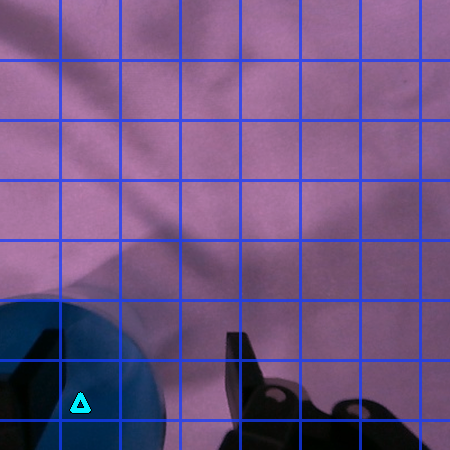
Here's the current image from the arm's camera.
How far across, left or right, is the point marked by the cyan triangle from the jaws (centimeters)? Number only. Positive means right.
-3.2

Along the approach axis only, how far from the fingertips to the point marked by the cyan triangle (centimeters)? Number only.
3.4

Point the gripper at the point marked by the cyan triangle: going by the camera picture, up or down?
down

